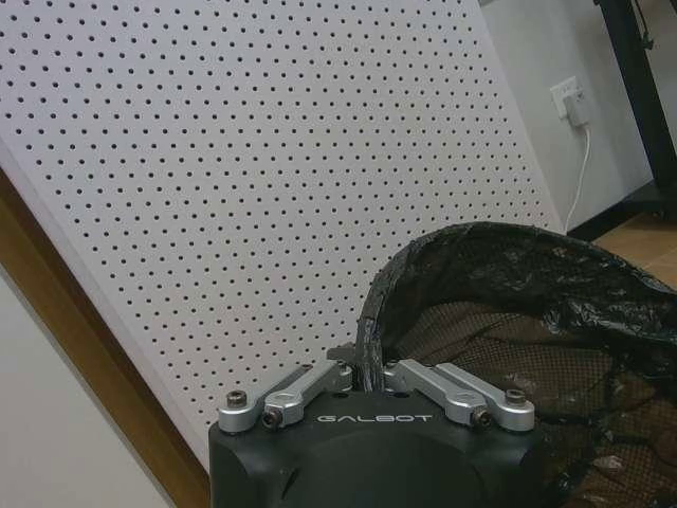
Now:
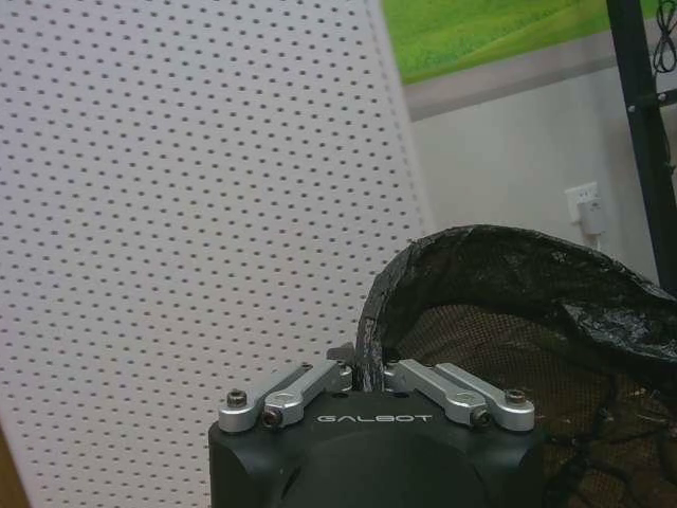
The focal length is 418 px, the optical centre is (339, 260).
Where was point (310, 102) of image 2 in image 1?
out of view
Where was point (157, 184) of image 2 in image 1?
[264, 93]
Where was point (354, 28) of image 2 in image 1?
out of view
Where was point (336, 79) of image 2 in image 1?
out of view
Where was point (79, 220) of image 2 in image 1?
[189, 145]
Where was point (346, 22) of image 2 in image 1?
out of view
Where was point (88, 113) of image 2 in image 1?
[177, 24]
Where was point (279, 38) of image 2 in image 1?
out of view
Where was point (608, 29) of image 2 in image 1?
out of view
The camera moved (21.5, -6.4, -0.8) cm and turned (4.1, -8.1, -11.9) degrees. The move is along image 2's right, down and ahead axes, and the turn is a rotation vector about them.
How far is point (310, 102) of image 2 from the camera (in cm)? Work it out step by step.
In image 1: out of view, so can't triangulate
Estimated depth ≈ 45.4 cm
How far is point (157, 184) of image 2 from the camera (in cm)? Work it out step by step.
In image 1: (264, 93)
Lens distortion: small
With the camera's turn undone = (264, 93) rotated by (-4.1, 8.1, 11.9) degrees = (356, 123)
Parallax in x = 356 − 157 = 199 px
Pixels from centre = 356 − 339 = 17 px
Depth = (focal length × move right − pixels from centre × move ahead) ÷ parallax = (418 × 21.5 − 17 × (-0.8)) ÷ 199 = (8987 − (-13.6)) ÷ 199 = 9000.6 ÷ 199 = 45.2 cm
